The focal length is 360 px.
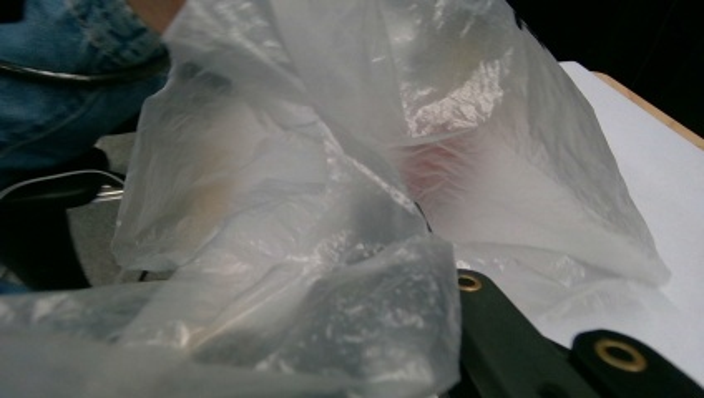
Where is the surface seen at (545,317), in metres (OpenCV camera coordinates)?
(0.140, 0.086, 0.259)

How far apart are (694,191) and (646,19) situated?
1.221m

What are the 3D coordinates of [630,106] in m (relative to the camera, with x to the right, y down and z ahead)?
(0.357, -0.118, 0.459)

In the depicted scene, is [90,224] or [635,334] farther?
[90,224]

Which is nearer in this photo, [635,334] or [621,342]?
[621,342]

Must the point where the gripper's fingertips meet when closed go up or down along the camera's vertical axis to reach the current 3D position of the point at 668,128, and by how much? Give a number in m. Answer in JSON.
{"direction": "up", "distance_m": 0.091}

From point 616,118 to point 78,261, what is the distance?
27.62 inches

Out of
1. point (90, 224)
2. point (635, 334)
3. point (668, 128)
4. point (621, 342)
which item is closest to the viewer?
point (621, 342)

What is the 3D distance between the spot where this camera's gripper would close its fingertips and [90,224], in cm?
139.3

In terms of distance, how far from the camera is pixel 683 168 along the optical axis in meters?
0.377

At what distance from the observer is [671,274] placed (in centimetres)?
28.8

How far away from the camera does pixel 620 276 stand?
28.2 centimetres

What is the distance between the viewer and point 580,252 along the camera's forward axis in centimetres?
27.9

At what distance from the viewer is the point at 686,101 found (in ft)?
4.212

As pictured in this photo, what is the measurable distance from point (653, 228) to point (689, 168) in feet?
0.384

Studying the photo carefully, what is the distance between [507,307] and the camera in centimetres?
6.4

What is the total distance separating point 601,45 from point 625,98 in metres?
1.059

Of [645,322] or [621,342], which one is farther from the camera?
[645,322]

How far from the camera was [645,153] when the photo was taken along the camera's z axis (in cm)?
39.4

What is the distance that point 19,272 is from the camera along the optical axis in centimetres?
42.7

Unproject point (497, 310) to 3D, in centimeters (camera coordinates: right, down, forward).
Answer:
(2.6, 2.0, 6.3)

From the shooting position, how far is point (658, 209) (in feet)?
1.103

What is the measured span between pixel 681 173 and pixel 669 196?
0.047 meters

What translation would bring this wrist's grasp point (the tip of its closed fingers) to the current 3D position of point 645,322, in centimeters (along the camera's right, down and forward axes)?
(20.4, 8.4, 14.8)

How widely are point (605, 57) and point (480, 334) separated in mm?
1629

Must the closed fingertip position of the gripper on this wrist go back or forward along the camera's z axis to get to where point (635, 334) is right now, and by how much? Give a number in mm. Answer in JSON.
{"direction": "forward", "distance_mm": 141}

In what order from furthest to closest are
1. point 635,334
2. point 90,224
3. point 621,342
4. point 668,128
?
point 90,224
point 668,128
point 635,334
point 621,342
